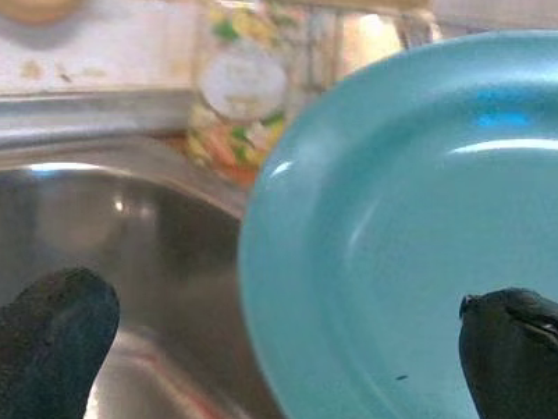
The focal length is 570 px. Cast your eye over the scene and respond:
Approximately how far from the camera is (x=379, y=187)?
21.1 cm

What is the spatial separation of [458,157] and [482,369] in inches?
5.56

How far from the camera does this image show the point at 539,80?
219 millimetres

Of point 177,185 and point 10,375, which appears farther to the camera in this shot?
point 177,185

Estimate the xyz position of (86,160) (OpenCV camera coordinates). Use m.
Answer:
(-0.137, -0.034, 0.395)

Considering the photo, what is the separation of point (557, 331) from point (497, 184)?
0.143 metres

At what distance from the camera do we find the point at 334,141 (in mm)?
210

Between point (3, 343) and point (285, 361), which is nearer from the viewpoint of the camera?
point (3, 343)

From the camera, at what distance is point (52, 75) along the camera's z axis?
0.447 metres

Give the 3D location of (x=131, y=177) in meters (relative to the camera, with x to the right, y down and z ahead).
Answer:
(-0.104, -0.022, 0.392)

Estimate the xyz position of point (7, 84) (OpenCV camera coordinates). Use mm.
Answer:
(-208, -96, 425)

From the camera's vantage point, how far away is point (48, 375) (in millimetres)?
68

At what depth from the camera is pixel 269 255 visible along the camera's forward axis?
0.182 metres

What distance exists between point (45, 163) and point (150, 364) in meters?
0.167

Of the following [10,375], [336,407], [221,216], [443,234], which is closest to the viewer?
[10,375]

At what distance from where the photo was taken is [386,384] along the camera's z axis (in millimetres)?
165

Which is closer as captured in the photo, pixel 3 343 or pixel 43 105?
pixel 3 343

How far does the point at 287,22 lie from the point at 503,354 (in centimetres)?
36.9

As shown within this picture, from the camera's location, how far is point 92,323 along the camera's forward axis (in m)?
0.086

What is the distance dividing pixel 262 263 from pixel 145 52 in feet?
1.215

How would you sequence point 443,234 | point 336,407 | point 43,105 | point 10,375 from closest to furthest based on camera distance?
point 10,375 → point 336,407 → point 443,234 → point 43,105

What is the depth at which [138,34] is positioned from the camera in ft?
1.597

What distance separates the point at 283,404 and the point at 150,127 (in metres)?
0.372
